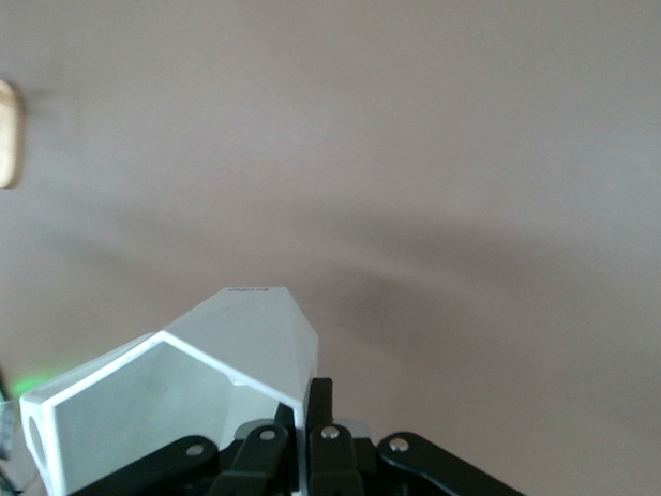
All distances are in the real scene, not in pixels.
[request] distance from the spot at (x=126, y=252) to the spot at (x=81, y=462)?
[reply] ~60.1 cm
[request] Compute the depth of the spot at (x=568, y=162) in camera coordinates.
[reply] ~34.7 cm
[request] From this vantage point, how far off is the spot at (x=437, y=197)?
[reply] ~40.9 cm
